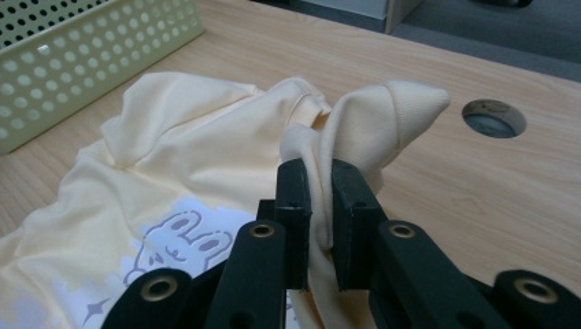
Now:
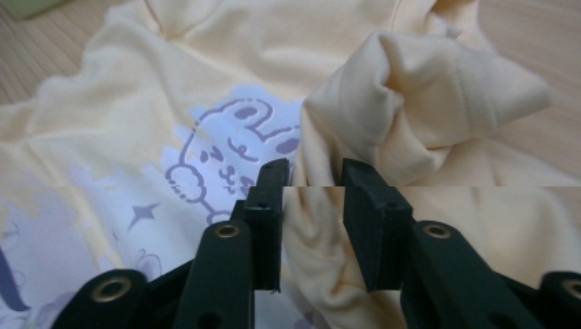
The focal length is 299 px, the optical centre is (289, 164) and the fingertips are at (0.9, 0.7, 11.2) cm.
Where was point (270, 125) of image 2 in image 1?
[198, 230]
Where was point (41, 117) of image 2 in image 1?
[27, 242]
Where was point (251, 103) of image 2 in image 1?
[186, 215]
